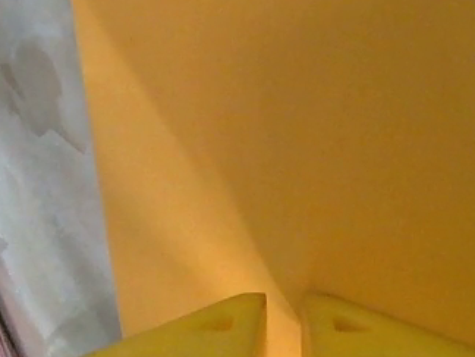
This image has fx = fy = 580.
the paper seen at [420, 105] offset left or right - right: 1.4cm
